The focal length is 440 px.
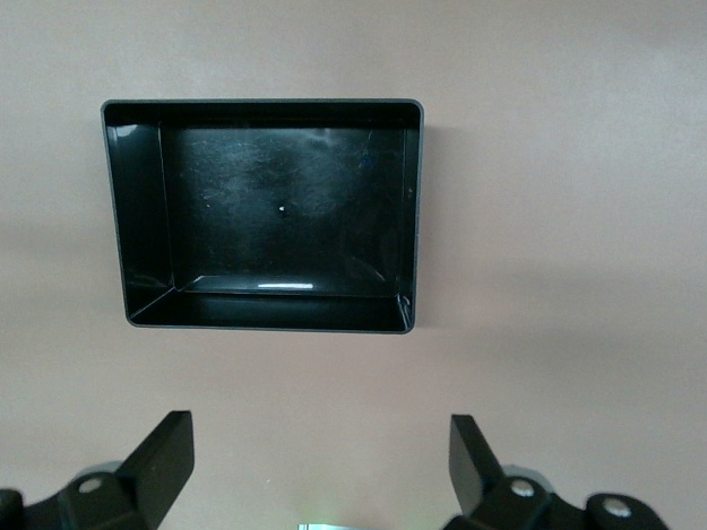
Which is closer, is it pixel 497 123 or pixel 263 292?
pixel 497 123

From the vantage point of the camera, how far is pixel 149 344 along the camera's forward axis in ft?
1.965

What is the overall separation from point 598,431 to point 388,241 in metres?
0.390

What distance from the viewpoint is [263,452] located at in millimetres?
628

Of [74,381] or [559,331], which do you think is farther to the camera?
[74,381]

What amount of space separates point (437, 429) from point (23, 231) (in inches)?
24.21

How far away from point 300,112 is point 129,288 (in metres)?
0.271

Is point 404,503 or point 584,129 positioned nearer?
point 584,129

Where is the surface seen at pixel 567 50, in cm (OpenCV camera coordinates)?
(24.0, -24.2, 48.7)

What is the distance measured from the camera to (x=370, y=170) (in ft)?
1.736

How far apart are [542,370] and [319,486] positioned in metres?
0.357

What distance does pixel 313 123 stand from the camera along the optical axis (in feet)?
1.705

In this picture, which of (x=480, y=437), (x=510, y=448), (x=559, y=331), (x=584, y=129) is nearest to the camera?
(x=480, y=437)

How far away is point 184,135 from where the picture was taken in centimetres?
53.2

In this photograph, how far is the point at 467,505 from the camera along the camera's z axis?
125mm

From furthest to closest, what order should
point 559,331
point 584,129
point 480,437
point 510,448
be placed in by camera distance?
point 510,448
point 559,331
point 584,129
point 480,437

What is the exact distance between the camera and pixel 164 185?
549 mm

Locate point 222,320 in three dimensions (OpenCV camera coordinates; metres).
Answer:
(-0.147, 0.062, 0.489)

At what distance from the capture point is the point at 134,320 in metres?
0.484

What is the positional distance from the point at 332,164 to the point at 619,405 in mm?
495

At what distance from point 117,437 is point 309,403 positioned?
11.51 inches

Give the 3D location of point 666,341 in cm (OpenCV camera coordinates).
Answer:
(40.4, 9.9, 55.7)

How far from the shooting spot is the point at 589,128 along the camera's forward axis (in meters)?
0.505
